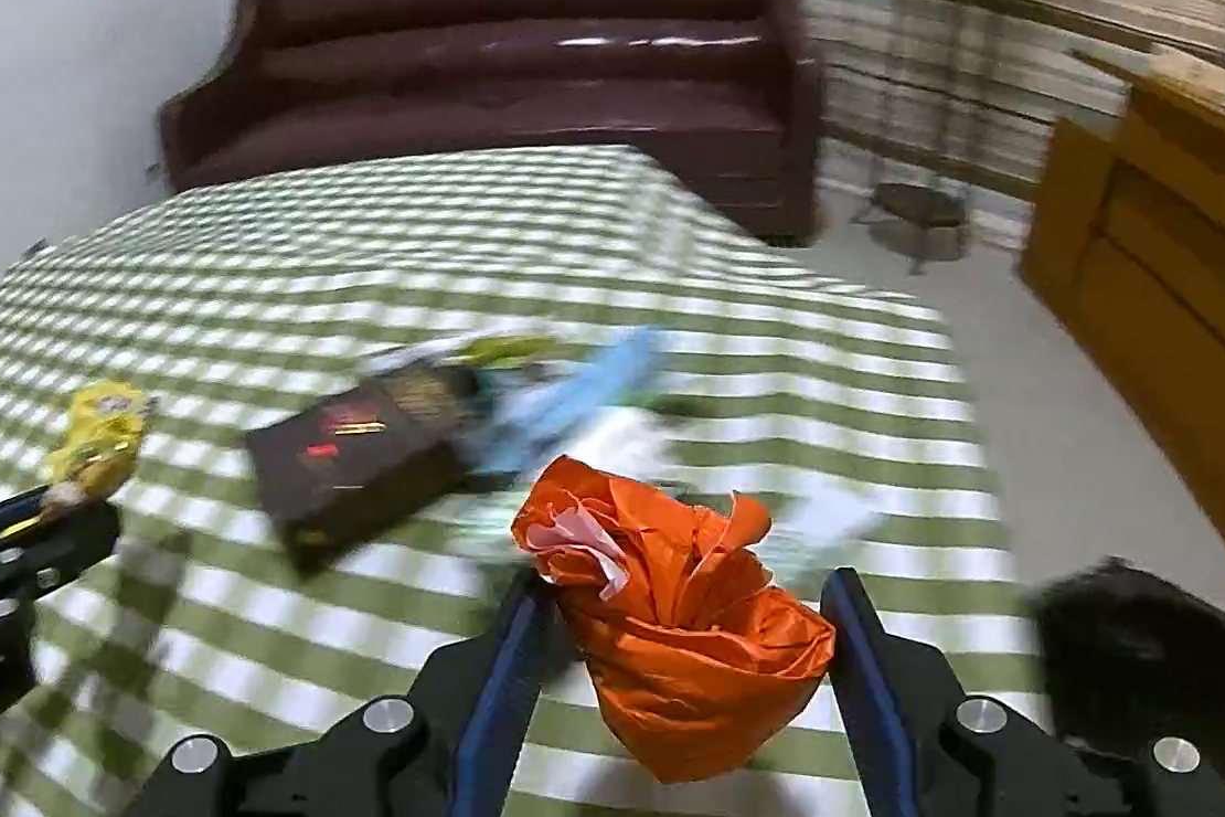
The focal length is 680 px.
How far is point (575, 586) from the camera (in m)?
0.11
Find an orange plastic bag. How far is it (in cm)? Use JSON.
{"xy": [703, 659], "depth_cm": 9.7}
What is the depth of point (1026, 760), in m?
0.06
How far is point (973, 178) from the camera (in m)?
1.83
